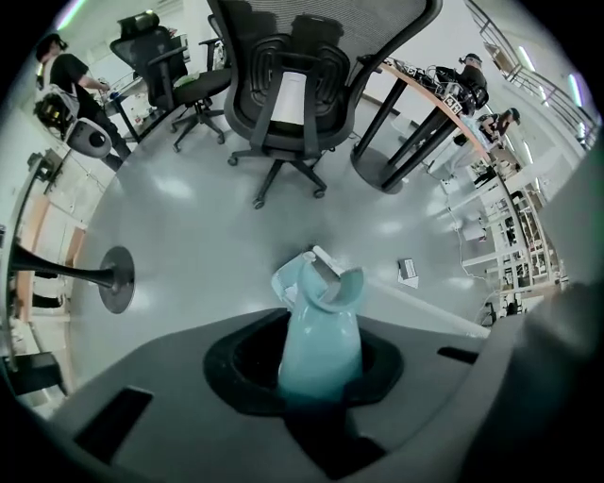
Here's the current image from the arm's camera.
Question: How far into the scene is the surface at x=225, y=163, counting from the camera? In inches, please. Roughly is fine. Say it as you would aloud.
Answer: Thirty-seven inches

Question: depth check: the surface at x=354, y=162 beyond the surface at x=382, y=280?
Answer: Yes

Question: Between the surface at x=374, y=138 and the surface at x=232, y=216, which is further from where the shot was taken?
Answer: The surface at x=374, y=138

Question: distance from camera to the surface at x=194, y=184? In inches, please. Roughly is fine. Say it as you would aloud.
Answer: Thirty-four inches

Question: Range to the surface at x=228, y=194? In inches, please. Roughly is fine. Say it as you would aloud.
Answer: Thirty-four inches

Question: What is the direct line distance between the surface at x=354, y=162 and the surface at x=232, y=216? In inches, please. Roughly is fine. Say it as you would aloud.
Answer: Forty-five inches

